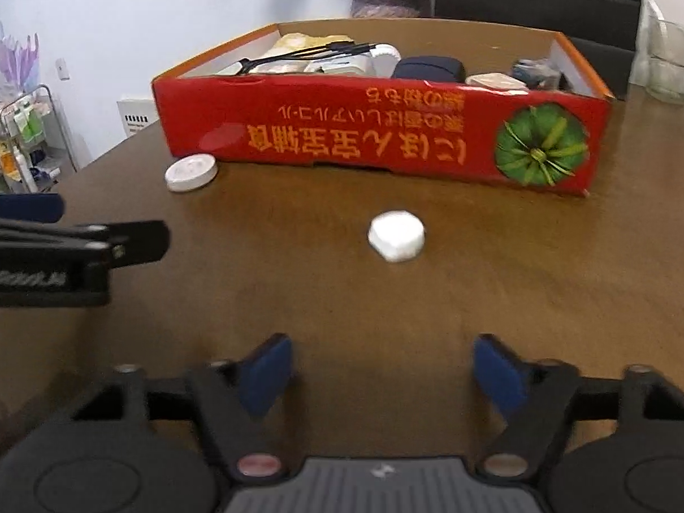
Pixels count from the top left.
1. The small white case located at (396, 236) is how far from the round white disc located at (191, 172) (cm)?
16.8 cm
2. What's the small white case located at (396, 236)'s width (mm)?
31 mm
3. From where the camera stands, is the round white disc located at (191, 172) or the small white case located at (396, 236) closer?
the small white case
